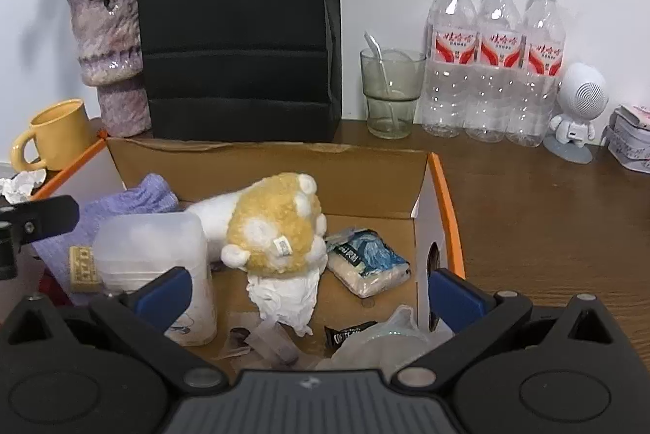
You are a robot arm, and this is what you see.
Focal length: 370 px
Before I do anything, I need to know how wide the packet seen at <367, 262> is.
(A) 38 millimetres
(B) 61 millimetres
(C) 97 millimetres
(D) 156 millimetres
B
How far from the camera would you say the plush seen at <279, 225> is?
(A) 945 millimetres
(B) 445 millimetres
(C) 2008 millimetres
(D) 209 millimetres
D
If you measured straight from the packet seen at <367, 262> to the plush seen at <279, 225> with a ruler, what would you get?
(A) 88 millimetres
(B) 141 millimetres
(C) 55 millimetres
A
